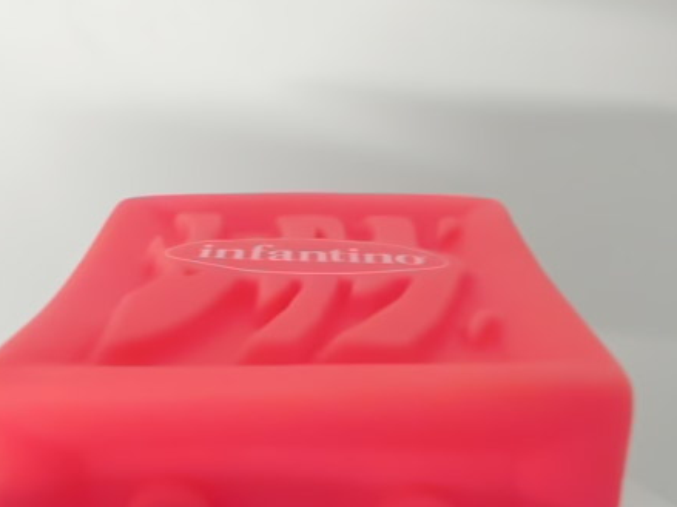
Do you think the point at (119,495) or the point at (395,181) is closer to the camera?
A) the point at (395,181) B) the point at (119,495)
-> B
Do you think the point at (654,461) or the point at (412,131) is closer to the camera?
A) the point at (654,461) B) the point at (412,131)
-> B
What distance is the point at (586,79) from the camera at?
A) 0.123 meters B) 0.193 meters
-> B
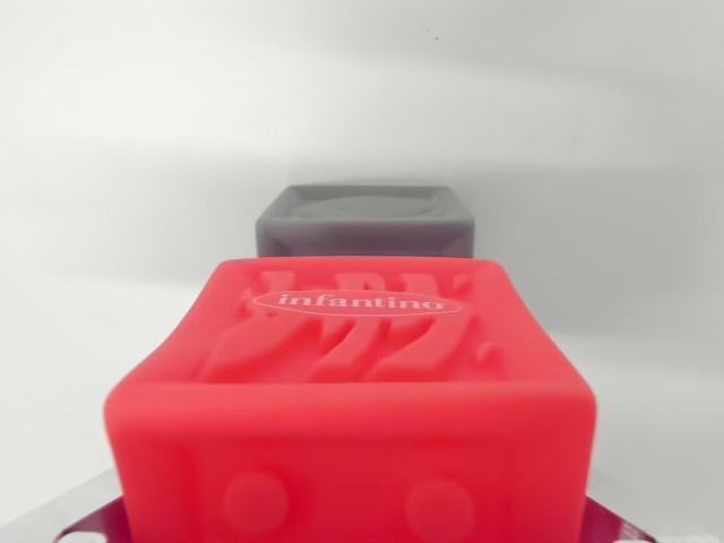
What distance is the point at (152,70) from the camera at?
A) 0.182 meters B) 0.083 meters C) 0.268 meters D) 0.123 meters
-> A
